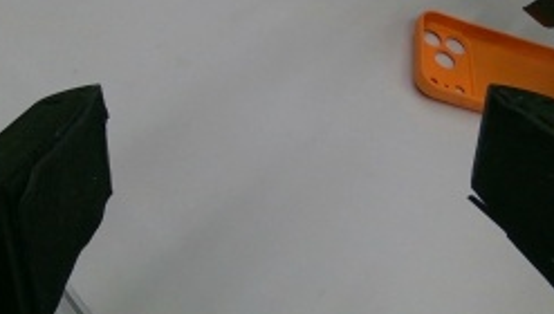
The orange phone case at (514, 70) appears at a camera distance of 36.0 centimetres.
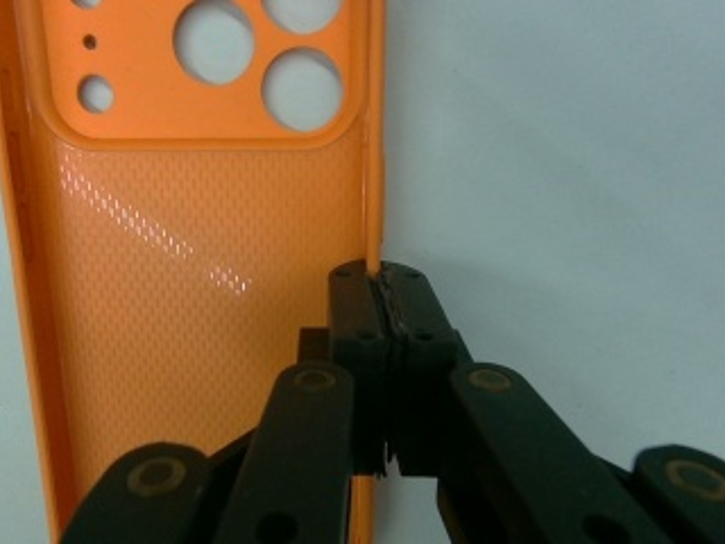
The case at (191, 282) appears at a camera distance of 9.2 centimetres.
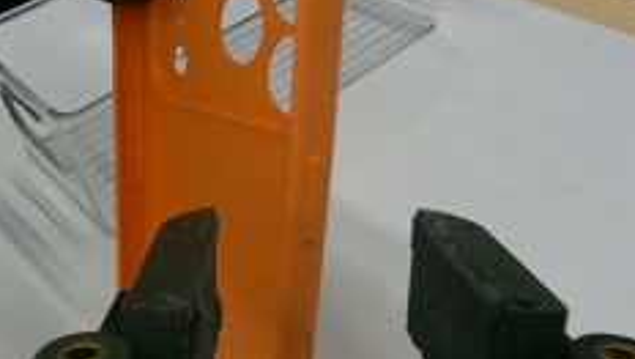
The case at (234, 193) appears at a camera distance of 14.7 centimetres.
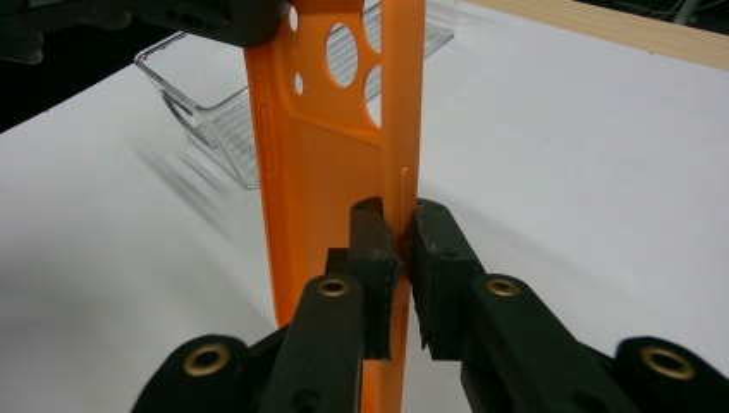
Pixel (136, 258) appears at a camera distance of 24.1 centimetres.
